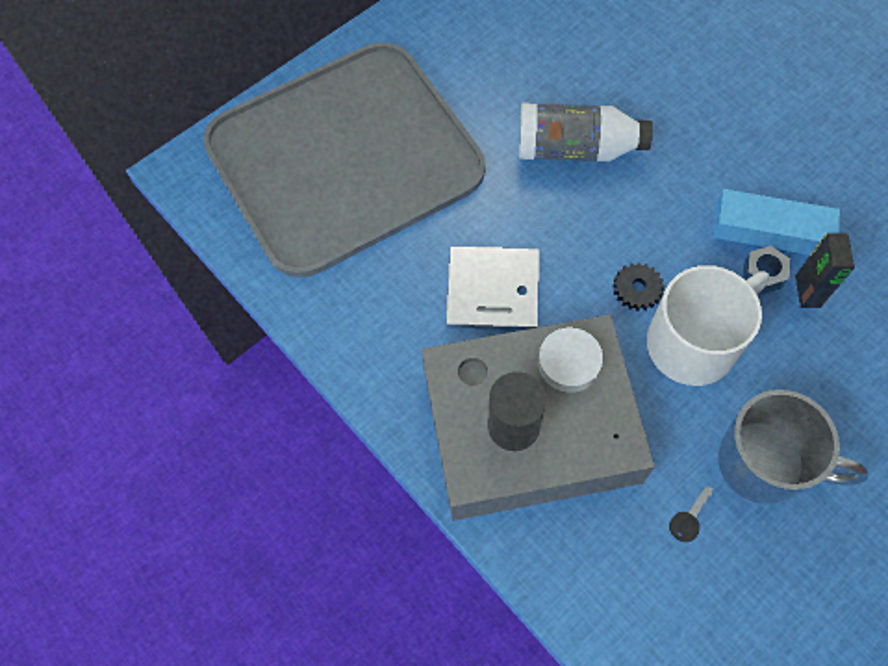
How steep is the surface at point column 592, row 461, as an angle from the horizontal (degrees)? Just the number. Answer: 0
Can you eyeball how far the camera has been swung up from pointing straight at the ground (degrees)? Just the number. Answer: 24
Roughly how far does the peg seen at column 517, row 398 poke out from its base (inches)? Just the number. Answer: 2.7
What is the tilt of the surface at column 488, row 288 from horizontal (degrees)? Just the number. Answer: 0
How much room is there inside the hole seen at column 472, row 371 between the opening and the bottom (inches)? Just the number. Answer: 0.4
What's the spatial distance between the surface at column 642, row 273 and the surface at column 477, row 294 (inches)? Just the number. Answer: 6.4
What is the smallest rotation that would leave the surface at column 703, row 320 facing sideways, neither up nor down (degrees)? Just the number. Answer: 89
